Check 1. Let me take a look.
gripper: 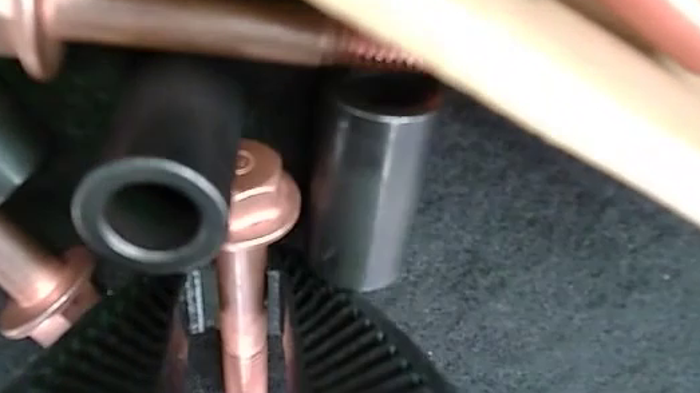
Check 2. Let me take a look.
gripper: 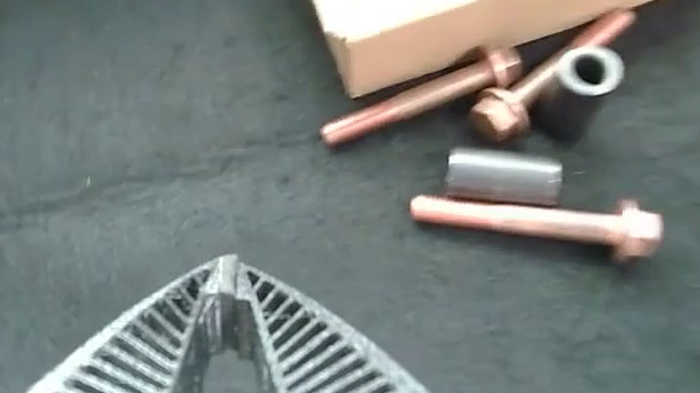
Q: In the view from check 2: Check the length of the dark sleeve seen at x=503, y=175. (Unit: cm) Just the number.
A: 3.6
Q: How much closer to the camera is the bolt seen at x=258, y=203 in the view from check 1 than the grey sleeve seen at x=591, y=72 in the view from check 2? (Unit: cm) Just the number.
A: 9.8
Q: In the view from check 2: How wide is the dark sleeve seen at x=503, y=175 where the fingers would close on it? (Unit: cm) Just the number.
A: 1.7
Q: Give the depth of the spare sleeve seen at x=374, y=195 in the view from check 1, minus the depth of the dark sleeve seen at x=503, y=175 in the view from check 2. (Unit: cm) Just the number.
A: -9.7
